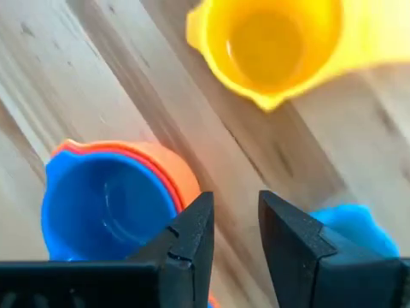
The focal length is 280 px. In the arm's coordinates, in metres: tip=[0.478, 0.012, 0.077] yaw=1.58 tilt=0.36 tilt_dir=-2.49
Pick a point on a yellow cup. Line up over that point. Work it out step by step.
Yellow cup: pixel (263, 43)
Spot straight below the gripper: (255, 175)
Gap right in the image ~ 0.005 m
Gap up in the image ~ 0.085 m
Image right, in the arm's axes = (cos(yaw), sin(yaw)) = (cos(1.58), sin(1.58)) = (-0.009, 1.000)
Image up, in the arm's axes = (-sin(yaw), cos(yaw)) = (-1.000, -0.009)
Move = gap right * image right + gap up * image up = 0.005 * (-0.009, 1.000) + 0.085 * (-1.000, -0.009) = (-0.085, 0.004) m
Target = tip + move = (0.478, 0.012) + (-0.085, 0.004) = (0.393, 0.016) m
Distance to move = sqrt((-0.085)**2 + 0.004**2) = 0.085 m
Lined up to begin with (within 0.02 m)? 0.085 >= 0.02, so no
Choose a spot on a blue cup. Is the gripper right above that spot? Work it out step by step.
Blue cup: pixel (109, 205)
Spot straight below the gripper: (255, 175)
Gap right in the image ~ -0.091 m
Gap up in the image ~ -0.019 m
Image right, in the arm's axes = (cos(yaw), sin(yaw)) = (cos(1.58), sin(1.58)) = (-0.009, 1.000)
Image up, in the arm's axes = (-sin(yaw), cos(yaw)) = (-1.000, -0.009)
Move = gap right * image right + gap up * image up = -0.091 * (-0.009, 1.000) + (-0.019) * (-1.000, -0.009) = (0.020, -0.091) m
Target = tip + move = (0.478, 0.012) + (0.020, -0.091) = (0.498, -0.079) m
Distance to move = sqrt(0.020**2 + (-0.091)**2) = 0.093 m
Lined up (within 0.02 m)? 0.093 >= 0.02, so no
